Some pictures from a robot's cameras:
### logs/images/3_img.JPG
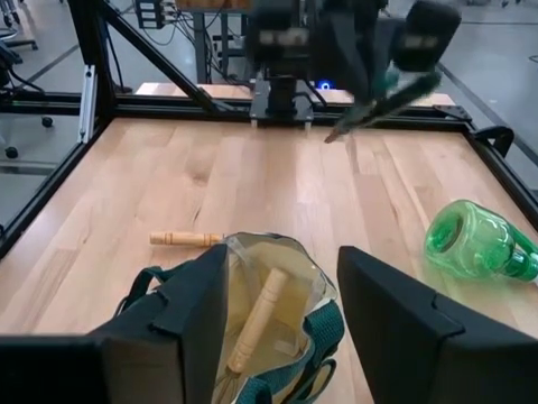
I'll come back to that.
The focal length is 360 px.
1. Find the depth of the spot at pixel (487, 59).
3693 millimeters
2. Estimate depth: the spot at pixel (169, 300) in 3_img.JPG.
70 millimeters
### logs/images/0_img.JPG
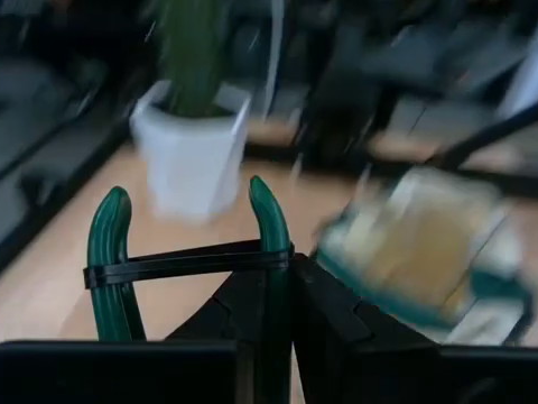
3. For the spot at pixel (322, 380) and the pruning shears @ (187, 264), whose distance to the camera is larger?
The pruning shears @ (187, 264)
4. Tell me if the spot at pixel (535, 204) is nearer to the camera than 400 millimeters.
Nope
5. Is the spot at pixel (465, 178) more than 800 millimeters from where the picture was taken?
Nope
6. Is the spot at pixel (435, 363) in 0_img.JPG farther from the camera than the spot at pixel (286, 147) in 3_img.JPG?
Nope
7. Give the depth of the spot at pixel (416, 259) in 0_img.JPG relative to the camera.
270 millimeters
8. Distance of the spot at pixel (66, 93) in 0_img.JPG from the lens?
2662 millimeters
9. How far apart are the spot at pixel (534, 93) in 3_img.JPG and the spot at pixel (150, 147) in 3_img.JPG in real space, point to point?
3509 millimeters
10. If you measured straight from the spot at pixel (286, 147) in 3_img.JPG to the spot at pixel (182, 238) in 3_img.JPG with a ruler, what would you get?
288 millimeters
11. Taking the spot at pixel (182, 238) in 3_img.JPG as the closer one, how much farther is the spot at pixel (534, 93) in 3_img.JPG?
2615 millimeters
